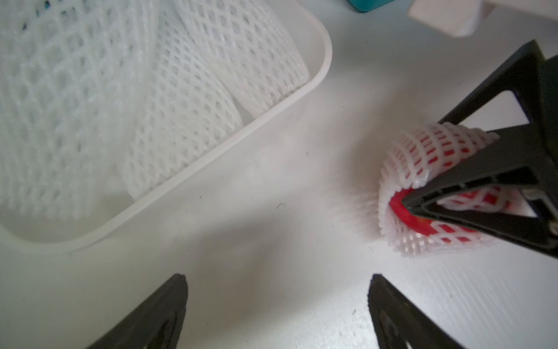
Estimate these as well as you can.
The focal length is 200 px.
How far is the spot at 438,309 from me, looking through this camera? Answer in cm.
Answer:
15.5 cm.
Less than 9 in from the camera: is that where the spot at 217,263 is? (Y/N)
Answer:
Y.
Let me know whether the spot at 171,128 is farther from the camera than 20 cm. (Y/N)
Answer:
N.
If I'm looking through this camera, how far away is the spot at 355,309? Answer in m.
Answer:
0.153 m.
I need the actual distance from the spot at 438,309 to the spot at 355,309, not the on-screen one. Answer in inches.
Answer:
2.6 in.
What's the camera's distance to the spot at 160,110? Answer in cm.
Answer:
12.8 cm.
